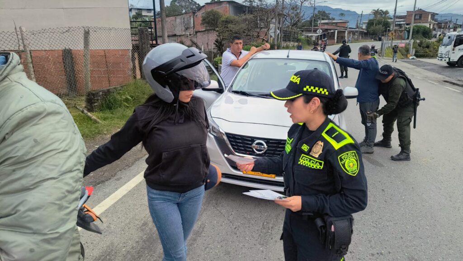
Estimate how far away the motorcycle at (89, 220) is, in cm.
148.2
